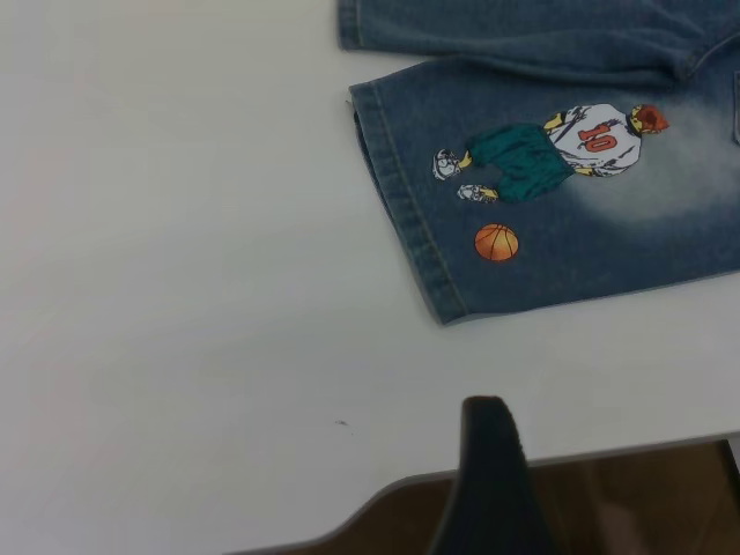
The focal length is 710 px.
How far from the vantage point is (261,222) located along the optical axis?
1.449 ft

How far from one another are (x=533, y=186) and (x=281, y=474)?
23.1 centimetres

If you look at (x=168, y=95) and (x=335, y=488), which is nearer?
(x=335, y=488)

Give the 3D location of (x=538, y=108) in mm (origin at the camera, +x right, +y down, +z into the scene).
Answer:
(107, -118, 475)

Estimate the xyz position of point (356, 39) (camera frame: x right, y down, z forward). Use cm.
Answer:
(-1.6, -17.9, 51.8)

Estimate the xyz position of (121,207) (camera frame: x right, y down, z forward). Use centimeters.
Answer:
(-16.2, -4.9, 45.1)

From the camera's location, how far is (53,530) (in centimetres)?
35.3

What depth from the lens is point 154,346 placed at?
1.321ft

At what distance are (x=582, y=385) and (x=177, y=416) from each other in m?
0.22

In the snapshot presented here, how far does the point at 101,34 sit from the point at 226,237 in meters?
0.22

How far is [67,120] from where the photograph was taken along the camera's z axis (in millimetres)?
490

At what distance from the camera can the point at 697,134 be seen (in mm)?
466

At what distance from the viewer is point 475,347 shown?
396 mm

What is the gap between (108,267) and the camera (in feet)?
1.41

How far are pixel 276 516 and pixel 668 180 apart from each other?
1.014 feet

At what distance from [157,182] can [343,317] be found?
0.521ft

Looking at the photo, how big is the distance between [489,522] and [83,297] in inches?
15.00

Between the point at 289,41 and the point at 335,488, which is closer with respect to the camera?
the point at 335,488

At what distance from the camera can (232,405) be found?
0.38 m

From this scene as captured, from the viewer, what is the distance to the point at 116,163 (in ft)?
1.54
